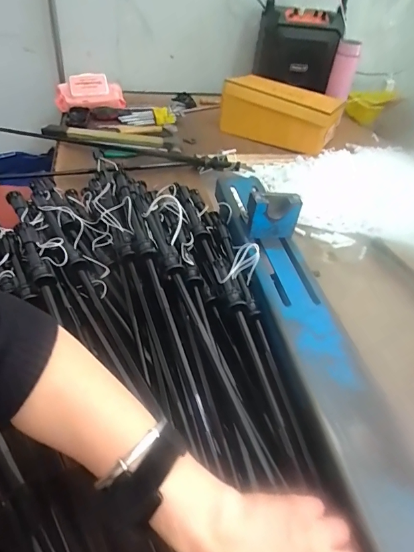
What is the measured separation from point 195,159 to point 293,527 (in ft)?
2.41

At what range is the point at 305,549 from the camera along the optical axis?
0.857 ft

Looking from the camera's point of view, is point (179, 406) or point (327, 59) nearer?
point (179, 406)

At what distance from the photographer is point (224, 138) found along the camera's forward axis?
1.03m

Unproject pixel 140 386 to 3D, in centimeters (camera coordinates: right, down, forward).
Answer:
(-7.1, 11.8, 40.5)

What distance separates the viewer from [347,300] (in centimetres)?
61.1

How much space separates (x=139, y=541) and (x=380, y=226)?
669 mm

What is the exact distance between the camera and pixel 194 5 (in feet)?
3.97

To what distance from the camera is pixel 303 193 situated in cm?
82.1

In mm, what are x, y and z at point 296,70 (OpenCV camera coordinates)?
(257, -592, 1089)

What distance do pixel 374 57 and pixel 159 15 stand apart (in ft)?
2.95

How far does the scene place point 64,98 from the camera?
1.04m

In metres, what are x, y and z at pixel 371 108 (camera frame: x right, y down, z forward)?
(0.500, -0.508, 1.152)

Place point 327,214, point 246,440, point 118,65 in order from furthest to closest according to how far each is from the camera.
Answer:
point 118,65 > point 327,214 > point 246,440

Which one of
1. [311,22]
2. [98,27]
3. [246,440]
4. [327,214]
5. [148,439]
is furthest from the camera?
[98,27]

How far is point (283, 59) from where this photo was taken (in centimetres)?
108.3

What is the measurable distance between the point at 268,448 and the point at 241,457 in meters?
0.03

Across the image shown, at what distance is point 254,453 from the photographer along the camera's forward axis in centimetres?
37.3

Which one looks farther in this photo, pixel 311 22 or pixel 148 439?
pixel 311 22

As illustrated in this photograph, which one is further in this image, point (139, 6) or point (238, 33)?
point (238, 33)

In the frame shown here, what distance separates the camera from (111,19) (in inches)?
44.03

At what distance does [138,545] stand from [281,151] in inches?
34.66

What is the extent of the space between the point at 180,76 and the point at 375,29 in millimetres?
762
